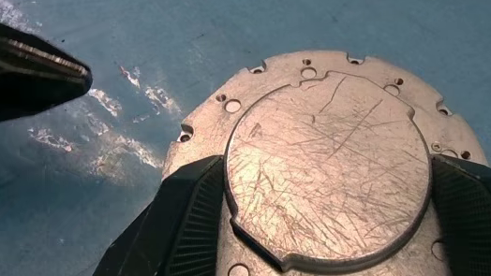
The width of the lid is 5.4 cm.
The lid has a depth from the camera of 9.7 cm.
